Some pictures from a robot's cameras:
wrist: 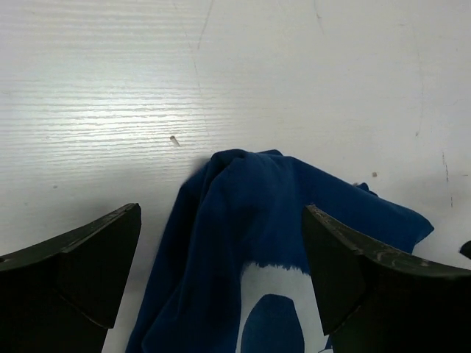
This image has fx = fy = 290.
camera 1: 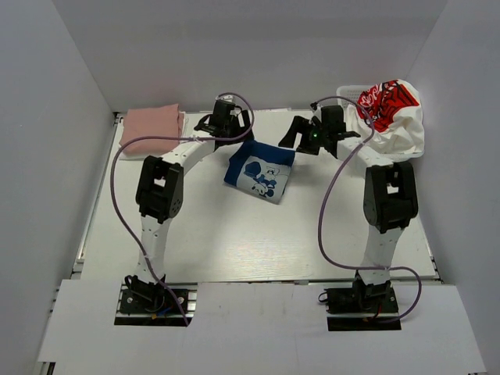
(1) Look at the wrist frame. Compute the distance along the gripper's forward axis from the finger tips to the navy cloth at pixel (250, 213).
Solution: around 2.1 centimetres
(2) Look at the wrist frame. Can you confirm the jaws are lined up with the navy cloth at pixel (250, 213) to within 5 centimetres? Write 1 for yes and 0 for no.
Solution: 1
